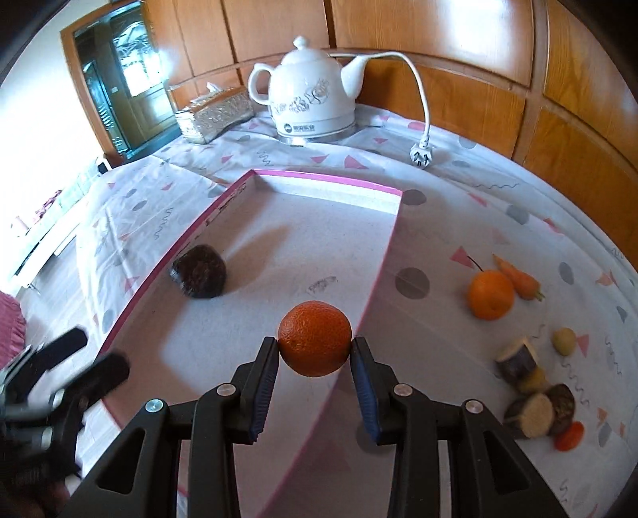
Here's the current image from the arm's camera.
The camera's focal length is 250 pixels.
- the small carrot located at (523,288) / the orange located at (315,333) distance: 201 millimeters
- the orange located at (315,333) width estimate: 36 millimeters
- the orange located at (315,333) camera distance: 112 millimeters
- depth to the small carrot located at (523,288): 165 millimeters
